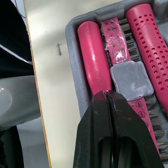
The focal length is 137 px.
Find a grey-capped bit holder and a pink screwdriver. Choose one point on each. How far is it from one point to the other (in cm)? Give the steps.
Grey-capped bit holder: at (130, 79), depth ≈ 10.4 cm
Pink screwdriver: at (93, 63), depth ≈ 11.3 cm
Gap across the image ≈ 3.1 cm
Depth gap = 11.3 - 10.4 = 0.9 cm
Distance = √(gap across the image² + depth gap²) = √(3.1² + 0.9²) = 3.2 cm
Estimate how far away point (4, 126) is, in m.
0.245
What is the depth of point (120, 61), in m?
0.113
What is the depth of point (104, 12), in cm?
12.2
